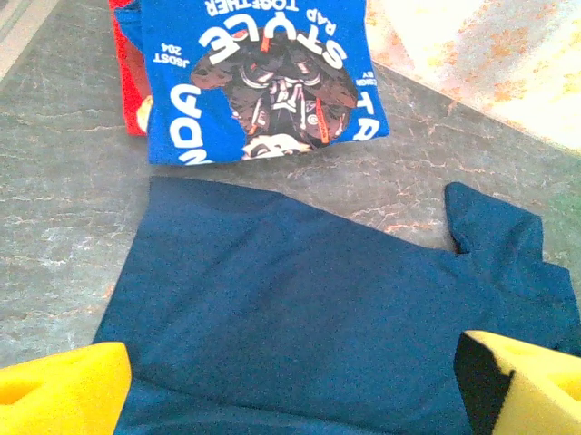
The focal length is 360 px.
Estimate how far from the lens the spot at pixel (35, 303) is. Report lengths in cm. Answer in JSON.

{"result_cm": 30.5}

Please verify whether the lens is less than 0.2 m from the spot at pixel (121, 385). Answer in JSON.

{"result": true}

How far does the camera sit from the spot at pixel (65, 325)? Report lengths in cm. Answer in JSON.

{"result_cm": 30.6}

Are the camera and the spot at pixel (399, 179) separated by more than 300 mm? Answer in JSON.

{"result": true}

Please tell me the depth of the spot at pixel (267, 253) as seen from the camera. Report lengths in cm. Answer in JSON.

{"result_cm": 38.6}

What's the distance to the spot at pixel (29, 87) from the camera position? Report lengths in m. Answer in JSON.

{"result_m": 0.364}

